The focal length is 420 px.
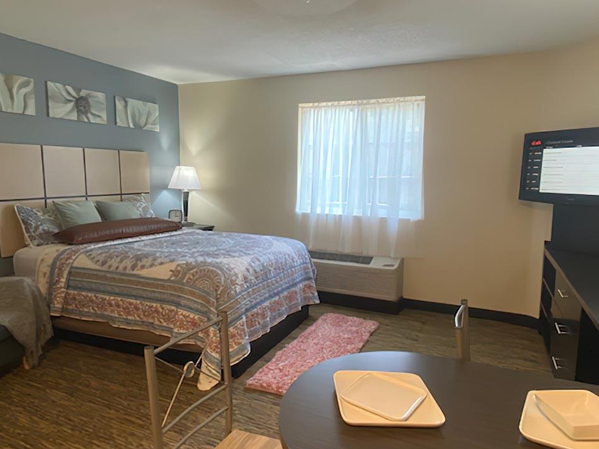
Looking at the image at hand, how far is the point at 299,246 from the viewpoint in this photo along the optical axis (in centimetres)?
392

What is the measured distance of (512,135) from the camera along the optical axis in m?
3.87

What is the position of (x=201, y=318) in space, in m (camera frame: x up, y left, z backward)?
(-0.62, 0.64, -2.75)

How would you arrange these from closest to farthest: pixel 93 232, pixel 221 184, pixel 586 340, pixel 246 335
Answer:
pixel 586 340 < pixel 246 335 < pixel 93 232 < pixel 221 184

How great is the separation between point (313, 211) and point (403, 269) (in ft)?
3.88

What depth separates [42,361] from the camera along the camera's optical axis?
3.08 metres

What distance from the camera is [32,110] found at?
12.2 feet

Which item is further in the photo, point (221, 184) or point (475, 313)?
point (221, 184)

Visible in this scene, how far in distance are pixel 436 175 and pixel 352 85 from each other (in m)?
1.30

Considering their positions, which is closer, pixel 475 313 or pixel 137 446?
pixel 137 446

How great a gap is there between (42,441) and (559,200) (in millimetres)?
3779

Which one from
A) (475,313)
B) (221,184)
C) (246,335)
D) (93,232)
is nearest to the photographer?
(246,335)

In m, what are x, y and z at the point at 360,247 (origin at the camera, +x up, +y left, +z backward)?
(-0.25, -0.68, -4.61)

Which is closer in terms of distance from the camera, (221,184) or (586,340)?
(586,340)

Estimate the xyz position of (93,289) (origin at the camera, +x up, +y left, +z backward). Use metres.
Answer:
(-0.48, 1.53, -3.10)

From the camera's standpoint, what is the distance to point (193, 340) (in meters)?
2.84

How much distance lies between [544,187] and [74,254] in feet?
12.3

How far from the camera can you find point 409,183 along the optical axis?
432 centimetres

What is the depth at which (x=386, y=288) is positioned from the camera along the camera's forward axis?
420 centimetres

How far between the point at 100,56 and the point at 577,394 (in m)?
4.51

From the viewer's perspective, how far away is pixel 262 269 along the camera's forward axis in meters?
3.20

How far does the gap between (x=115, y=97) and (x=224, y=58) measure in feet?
4.42

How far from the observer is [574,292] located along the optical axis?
218cm
